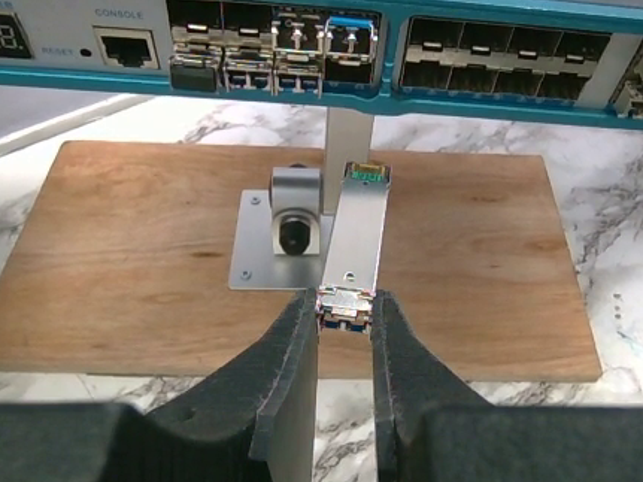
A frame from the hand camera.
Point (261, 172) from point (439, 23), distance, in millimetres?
369 millimetres

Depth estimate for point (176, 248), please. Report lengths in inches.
18.5 inches

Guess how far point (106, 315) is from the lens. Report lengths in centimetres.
43.3 centimetres

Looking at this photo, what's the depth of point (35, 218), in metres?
0.489 metres

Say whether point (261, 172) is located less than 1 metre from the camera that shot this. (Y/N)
Y

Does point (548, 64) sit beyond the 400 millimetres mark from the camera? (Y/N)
N

